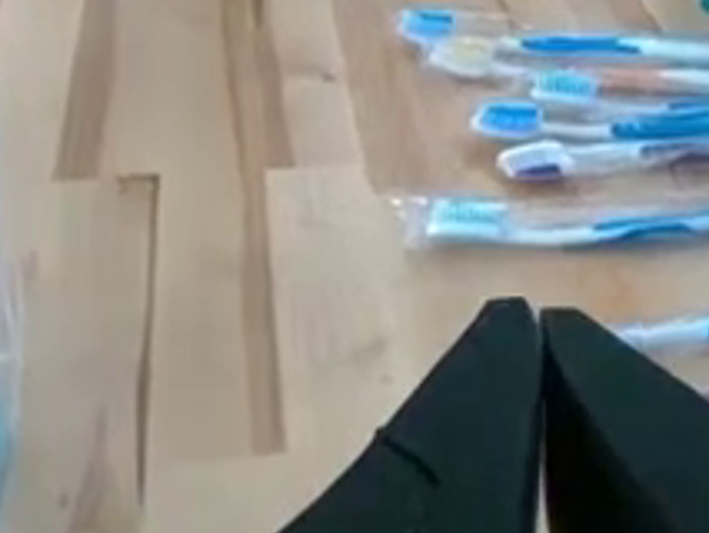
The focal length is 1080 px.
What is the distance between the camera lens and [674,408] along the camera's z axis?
81 mm

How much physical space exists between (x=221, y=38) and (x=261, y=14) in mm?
33

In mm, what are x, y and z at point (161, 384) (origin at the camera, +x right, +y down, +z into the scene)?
(-65, 39, 378)

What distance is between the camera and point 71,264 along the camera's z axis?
423mm

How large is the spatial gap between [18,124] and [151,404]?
0.606 ft

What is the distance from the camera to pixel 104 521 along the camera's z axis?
33.6cm

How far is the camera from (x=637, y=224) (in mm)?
438

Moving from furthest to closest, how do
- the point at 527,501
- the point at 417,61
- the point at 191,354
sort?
the point at 417,61, the point at 191,354, the point at 527,501

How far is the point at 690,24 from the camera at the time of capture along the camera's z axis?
590 millimetres

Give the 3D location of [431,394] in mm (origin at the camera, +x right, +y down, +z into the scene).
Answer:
(6, 10, 85)

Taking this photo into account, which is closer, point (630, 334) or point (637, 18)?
point (630, 334)

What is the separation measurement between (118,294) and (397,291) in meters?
0.10

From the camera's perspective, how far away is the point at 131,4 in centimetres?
58.2

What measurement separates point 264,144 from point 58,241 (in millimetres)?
103

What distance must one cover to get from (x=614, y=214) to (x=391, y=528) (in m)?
0.40

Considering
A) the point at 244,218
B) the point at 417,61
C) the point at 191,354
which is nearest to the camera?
the point at 191,354

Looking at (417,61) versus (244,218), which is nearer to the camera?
(244,218)

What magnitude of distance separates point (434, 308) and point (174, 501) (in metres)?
0.12

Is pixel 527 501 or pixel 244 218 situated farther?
pixel 244 218

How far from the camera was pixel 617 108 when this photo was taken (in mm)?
508

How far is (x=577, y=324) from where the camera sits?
101 mm

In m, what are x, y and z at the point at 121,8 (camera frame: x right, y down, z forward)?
(-0.124, -0.139, 0.579)

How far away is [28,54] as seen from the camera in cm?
53.9
